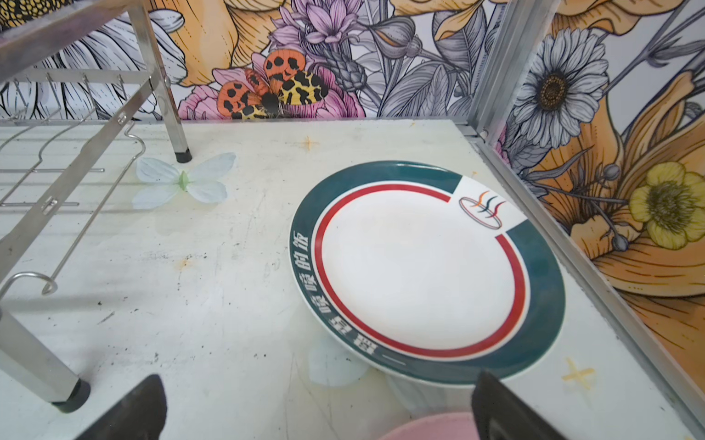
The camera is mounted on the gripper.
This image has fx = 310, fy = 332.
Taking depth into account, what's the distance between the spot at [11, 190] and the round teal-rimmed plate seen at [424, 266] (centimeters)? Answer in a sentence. In the real scene, the spot at [11, 190] and the round teal-rimmed plate seen at [424, 266] are separated by 38.1 centimeters, point to point.
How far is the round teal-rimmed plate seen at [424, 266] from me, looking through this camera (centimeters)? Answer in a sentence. The round teal-rimmed plate seen at [424, 266] has a depth from the camera of 25.4 centimeters.
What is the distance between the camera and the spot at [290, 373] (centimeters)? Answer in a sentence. Along the camera's viewing axis, the spot at [290, 373] is 19.0 centimeters out.
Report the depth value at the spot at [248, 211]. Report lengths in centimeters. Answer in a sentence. The spot at [248, 211] appears at a camera distance of 27.7 centimeters.
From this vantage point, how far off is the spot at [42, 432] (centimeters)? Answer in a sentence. From where the picture was taken, the spot at [42, 432] is about 15.0 centimeters away.
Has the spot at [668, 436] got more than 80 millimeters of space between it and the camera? Yep
